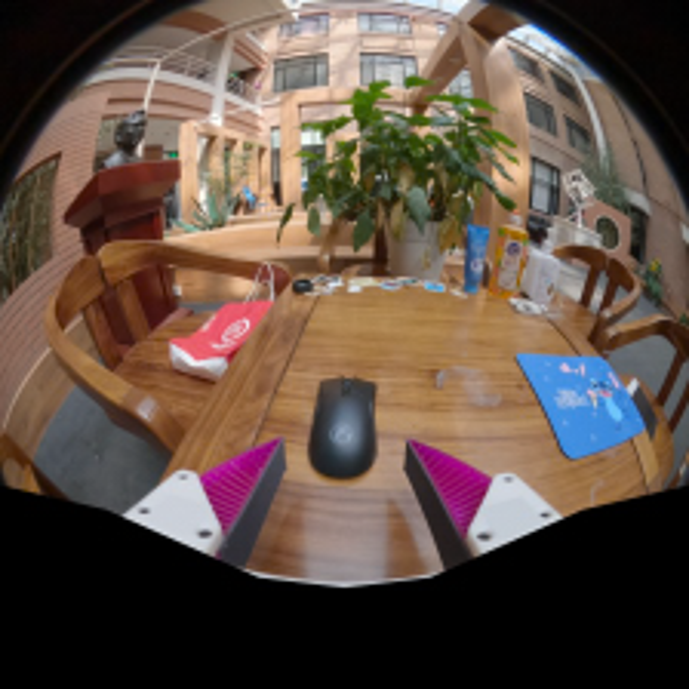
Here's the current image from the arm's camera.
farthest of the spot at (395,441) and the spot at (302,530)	spot at (395,441)
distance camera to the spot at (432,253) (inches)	37
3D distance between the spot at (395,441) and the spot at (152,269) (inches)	67
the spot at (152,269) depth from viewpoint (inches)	51
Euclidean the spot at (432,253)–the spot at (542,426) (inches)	33
